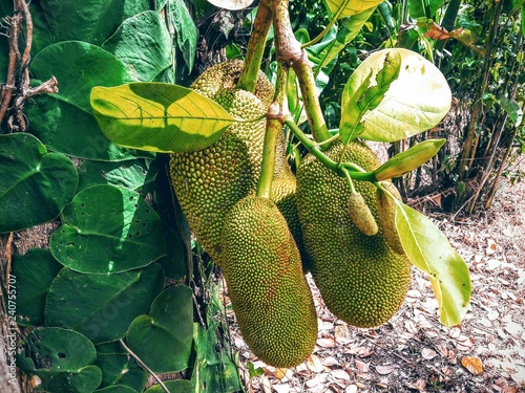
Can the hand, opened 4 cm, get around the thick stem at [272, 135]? Yes.
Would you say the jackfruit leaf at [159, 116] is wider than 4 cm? Yes.
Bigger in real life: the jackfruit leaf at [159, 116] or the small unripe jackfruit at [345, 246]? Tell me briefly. The bigger one is the small unripe jackfruit.
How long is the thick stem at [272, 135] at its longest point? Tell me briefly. Somewhere around 18.1 cm.
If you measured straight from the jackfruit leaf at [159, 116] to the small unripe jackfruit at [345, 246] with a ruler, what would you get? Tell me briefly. Just about 29.9 cm.
